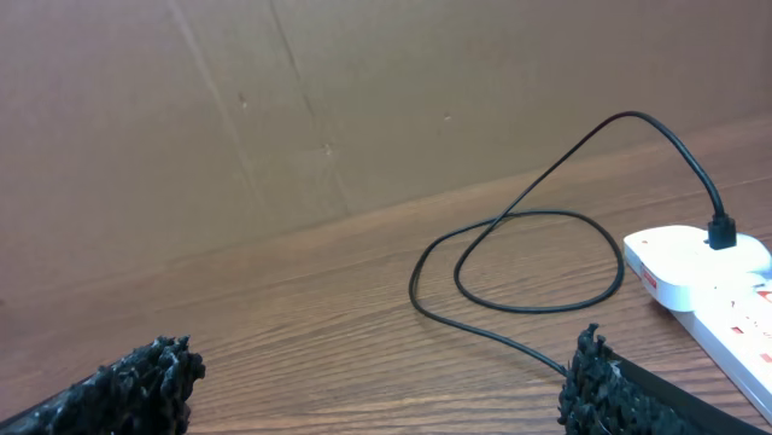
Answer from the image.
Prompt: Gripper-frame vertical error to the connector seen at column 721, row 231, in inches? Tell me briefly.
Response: Move 1.8 in down.

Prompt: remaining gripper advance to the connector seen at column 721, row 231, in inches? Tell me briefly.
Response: 6.3 in.

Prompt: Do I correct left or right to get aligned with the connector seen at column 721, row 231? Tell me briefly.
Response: Right, I think.

